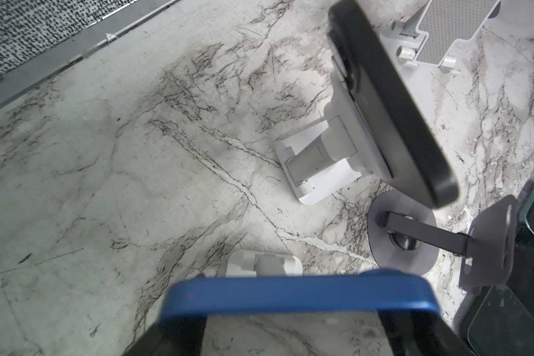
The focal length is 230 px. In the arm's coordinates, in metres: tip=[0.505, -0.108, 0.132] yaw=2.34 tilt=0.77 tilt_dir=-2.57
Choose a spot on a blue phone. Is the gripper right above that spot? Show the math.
Blue phone: at (296, 294)
Spot straight below the gripper: (266, 257)
Error right in the picture ≈ -0.007 m, after correcting for the viewing angle (in raw pixels, the point is right of the landing spot)
Error up in the picture ≈ 0.008 m, after correcting for the viewing angle (in raw pixels, the point is below the landing spot)
Picture right, in the arm's axes = (cos(yaw), sin(yaw)) = (cos(2.34), sin(2.34)) = (-0.696, 0.718)
Picture up, in the arm's axes = (-sin(yaw), cos(yaw)) = (-0.718, -0.696)
Move = error right × picture right + error up × picture up = -0.007 × (-0.696, 0.718) + 0.008 × (-0.718, -0.696) = (-0.001, -0.011) m
Goal = tip + move = (0.505, -0.108) + (-0.001, -0.011) = (0.504, -0.119) m
Length of the move = √((-0.001)² + (-0.011)²) = 0.011 m
Lined up (within 0.02 m)? 0.011 < 0.02, so yes
